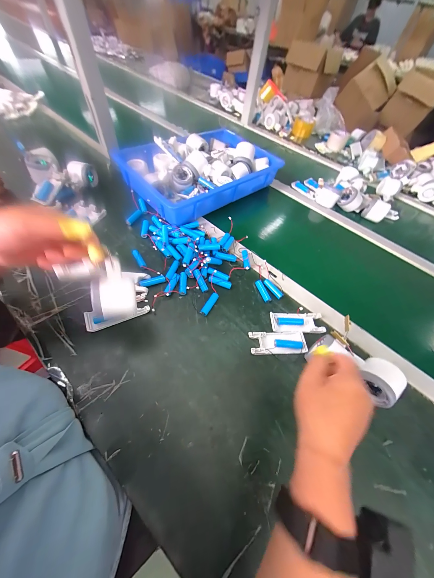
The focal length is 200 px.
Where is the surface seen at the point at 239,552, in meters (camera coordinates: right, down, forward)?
(0.026, 0.302, 0.227)

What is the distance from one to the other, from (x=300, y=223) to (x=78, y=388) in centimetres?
74.9

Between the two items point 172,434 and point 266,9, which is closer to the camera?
point 172,434

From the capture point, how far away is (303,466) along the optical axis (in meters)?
0.184

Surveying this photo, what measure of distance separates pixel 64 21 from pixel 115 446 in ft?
2.858

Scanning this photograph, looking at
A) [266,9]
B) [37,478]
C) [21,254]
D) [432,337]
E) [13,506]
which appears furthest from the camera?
[266,9]

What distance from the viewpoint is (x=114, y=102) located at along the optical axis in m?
0.964

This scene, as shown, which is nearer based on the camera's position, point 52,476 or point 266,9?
point 52,476

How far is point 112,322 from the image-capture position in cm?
35.5

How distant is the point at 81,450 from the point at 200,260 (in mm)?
340

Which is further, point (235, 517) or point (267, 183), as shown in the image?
point (267, 183)

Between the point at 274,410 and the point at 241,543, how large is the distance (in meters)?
0.147

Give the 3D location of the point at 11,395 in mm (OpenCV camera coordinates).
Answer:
(-228, 119, 220)

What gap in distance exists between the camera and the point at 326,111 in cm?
88.7

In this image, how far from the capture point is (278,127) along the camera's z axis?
0.903 metres

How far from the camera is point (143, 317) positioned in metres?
0.371

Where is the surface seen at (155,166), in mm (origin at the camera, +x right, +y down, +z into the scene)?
(-180, -361, 583)

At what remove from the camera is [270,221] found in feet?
2.344

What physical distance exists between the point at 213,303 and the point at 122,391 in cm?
21.0

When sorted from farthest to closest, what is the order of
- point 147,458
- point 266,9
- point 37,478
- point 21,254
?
1. point 266,9
2. point 147,458
3. point 21,254
4. point 37,478

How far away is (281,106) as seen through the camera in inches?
36.00

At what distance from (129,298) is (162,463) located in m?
0.223

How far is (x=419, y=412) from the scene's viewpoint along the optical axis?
329mm
